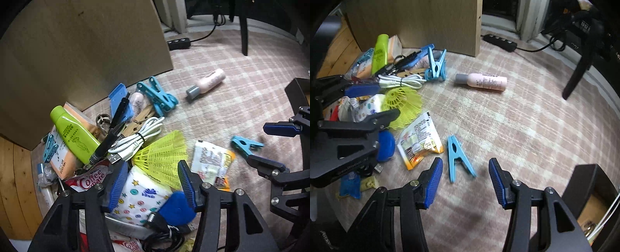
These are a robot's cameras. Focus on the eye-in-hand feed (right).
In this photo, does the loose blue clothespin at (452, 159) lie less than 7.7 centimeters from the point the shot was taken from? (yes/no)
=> No.
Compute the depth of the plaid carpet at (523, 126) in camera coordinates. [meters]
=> Approx. 0.143 meters.
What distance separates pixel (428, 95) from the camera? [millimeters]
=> Approx. 172 millimeters.
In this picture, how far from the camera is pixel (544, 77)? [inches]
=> Approx. 6.2 inches.
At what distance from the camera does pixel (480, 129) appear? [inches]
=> Approx. 5.9 inches.
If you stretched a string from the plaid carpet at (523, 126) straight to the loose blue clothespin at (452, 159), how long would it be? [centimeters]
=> Approx. 10.0 centimeters.
